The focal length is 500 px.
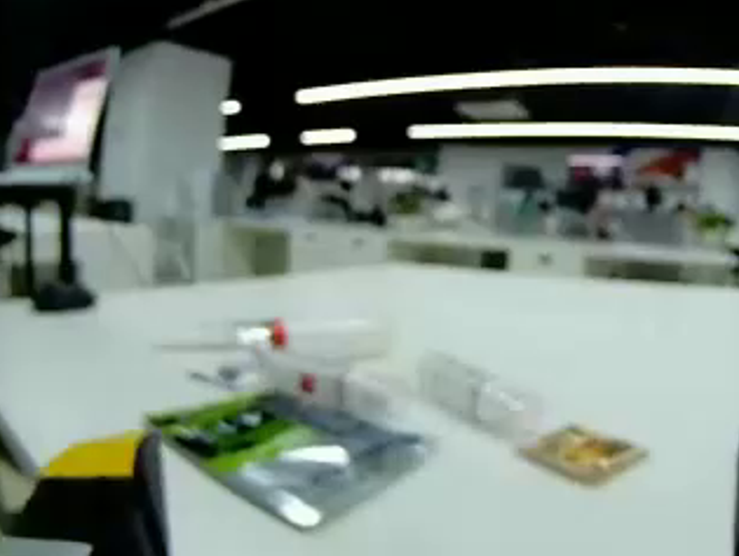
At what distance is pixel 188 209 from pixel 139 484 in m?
4.48

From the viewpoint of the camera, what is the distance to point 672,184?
4.34 metres

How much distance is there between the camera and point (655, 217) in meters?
3.51

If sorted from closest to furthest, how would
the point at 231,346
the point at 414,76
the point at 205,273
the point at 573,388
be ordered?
the point at 573,388 → the point at 231,346 → the point at 205,273 → the point at 414,76

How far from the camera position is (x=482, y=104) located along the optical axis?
489.6cm

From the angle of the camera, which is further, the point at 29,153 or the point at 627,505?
the point at 29,153

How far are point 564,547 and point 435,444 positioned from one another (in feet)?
0.40

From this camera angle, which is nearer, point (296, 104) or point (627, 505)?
point (627, 505)

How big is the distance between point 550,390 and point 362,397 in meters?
0.16

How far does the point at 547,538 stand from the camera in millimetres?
194

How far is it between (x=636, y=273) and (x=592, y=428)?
3.19m

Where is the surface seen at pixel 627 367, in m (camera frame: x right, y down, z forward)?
(0.250, 0.094, 0.441)

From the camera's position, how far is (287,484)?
0.794 ft

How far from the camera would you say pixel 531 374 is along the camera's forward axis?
437 mm

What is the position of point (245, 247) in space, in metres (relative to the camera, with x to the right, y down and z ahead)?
(-0.987, -0.224, 3.866)

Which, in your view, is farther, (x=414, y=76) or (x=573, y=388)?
(x=414, y=76)

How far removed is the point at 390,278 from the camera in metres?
1.09

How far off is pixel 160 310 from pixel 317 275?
45.5 centimetres

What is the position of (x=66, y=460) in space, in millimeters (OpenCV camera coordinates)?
(-69, 42, 91)

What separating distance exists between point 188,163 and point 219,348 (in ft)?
15.09

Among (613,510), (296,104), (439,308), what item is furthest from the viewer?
(296,104)

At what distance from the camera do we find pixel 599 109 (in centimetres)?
457.2

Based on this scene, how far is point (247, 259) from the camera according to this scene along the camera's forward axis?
3.87 meters
